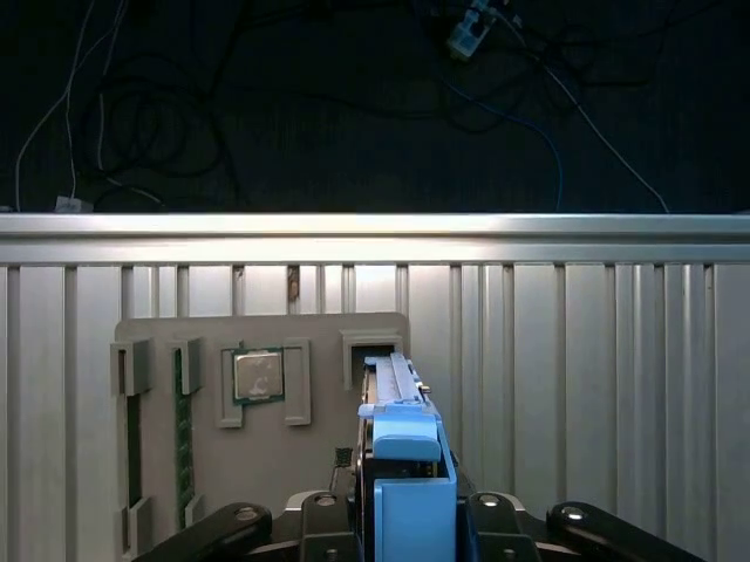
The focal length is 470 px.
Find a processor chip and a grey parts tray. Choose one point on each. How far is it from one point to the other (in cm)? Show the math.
Processor chip: pixel (259, 377), depth ≈ 32.0 cm
Grey parts tray: pixel (238, 404), depth ≈ 31.9 cm
Gap across the image ≈ 2.3 cm
Depth gap = 32.0 - 31.9 = 0.1 cm
Straight-line distance = √(gap across the image² + depth gap²) = √(2.3² + 0.1²) = 2.3 cm
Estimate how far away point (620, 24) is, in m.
1.173
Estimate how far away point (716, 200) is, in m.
1.198
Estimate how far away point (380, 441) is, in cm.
11.6
